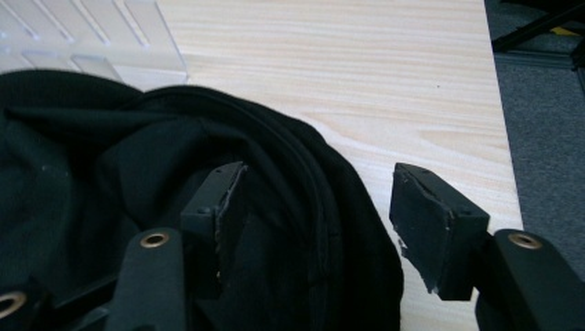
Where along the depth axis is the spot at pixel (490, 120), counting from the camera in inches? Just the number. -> 8.5
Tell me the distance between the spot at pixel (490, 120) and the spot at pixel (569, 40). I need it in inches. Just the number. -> 56.0
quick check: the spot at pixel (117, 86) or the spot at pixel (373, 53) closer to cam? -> spot at pixel (117, 86)
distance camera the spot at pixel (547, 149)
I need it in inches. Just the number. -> 36.6
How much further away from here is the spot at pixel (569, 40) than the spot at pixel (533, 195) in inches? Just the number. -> 12.5
